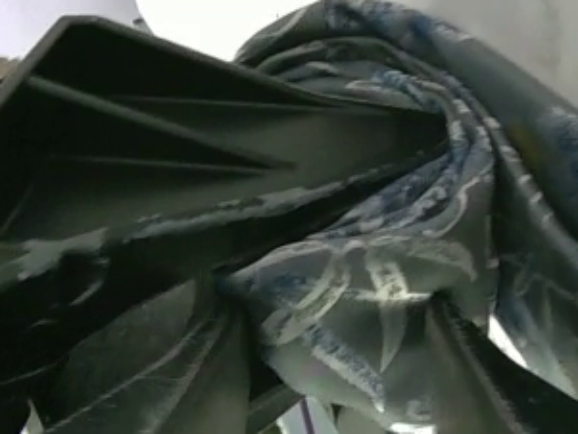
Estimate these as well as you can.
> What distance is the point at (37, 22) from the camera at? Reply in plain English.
Close to 0.648 metres.
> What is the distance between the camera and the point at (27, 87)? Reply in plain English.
The point at (27, 87) sits about 0.135 metres away.
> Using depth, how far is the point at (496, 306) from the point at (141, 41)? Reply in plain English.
I get 0.088 metres.
